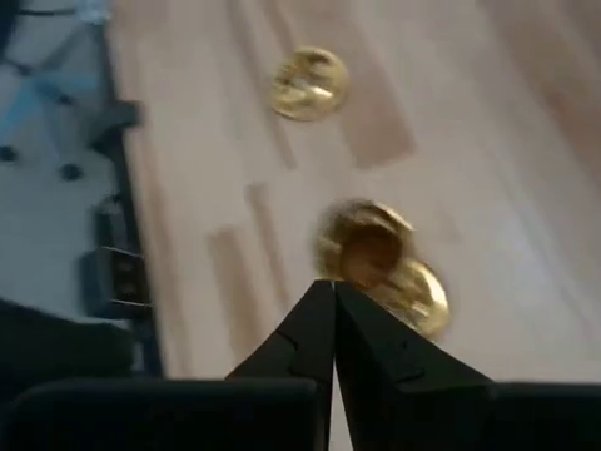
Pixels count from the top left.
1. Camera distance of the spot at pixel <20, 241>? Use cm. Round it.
It's 147 cm away.
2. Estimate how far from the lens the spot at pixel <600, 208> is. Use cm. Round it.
Maybe 25 cm.
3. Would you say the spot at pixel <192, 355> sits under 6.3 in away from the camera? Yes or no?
No
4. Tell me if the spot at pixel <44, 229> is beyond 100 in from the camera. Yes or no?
No
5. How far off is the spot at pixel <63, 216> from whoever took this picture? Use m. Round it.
Close to 1.45 m.
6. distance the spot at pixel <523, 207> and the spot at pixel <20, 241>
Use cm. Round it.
Around 168 cm, point to point.
